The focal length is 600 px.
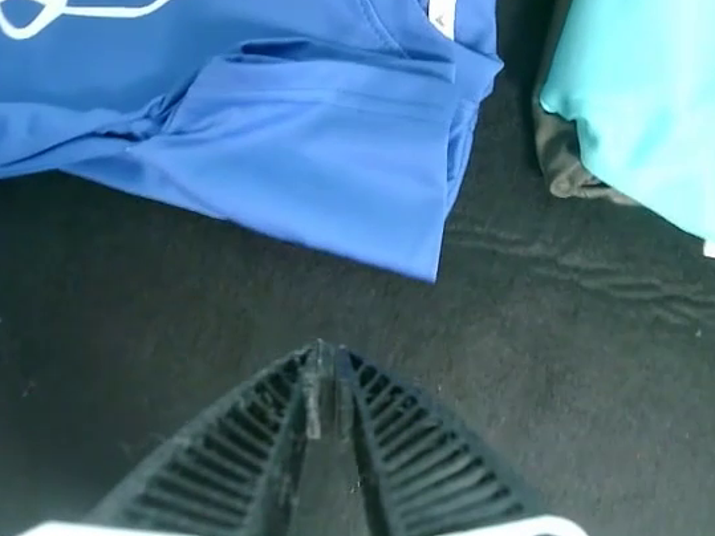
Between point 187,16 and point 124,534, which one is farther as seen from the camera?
point 187,16

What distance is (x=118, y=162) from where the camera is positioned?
246 mm

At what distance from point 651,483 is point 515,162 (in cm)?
17.3

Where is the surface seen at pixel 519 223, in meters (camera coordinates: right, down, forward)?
(0.075, -0.021, 0.275)

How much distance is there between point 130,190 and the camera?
0.249 m

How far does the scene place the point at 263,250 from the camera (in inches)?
10.64

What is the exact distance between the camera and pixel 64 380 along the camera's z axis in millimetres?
272

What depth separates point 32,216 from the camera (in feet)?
0.864

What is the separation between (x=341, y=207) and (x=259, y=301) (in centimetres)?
6.1

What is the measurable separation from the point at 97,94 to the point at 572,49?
194 millimetres

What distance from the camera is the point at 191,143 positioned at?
23.9 cm

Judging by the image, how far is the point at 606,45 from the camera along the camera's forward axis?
229mm

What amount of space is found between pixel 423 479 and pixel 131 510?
42mm

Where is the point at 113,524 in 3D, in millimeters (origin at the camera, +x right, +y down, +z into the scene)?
(-33, 35, 81)

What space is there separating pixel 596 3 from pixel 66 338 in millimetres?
261

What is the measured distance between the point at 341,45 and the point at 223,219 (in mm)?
90

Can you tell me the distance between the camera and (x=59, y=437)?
27.5cm

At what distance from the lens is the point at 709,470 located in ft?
0.964

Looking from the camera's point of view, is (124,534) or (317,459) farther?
(317,459)

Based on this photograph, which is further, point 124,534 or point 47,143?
point 47,143

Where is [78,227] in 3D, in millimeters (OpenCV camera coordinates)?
(-122, -18, 265)
